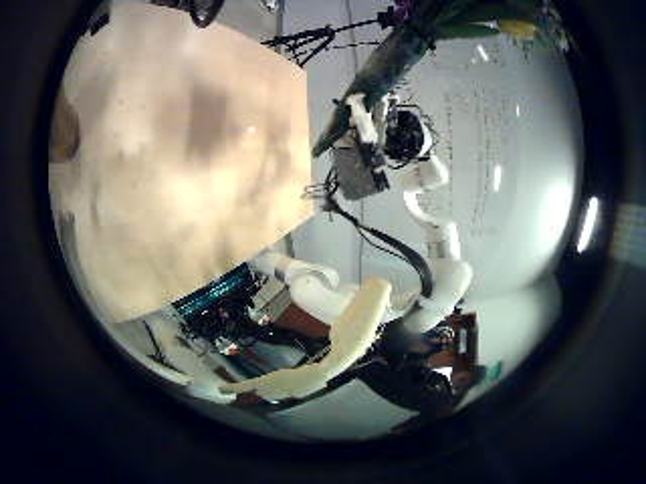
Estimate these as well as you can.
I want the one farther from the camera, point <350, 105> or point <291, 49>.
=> Point <291, 49>.
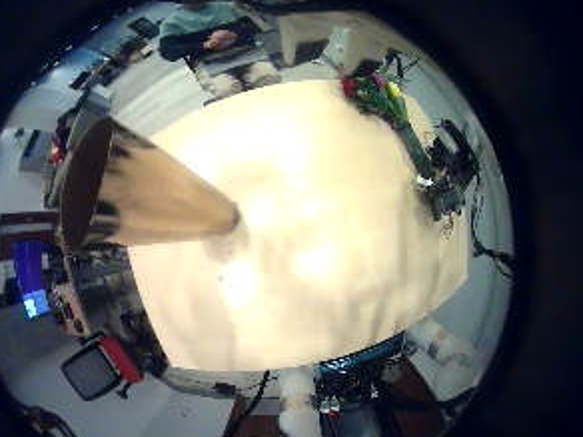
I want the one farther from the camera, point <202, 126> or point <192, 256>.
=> Point <202, 126>.
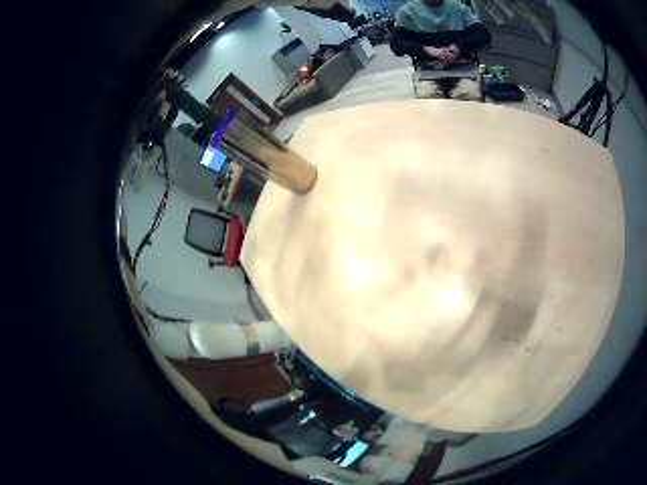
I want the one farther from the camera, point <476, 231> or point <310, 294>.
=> Point <310, 294>.
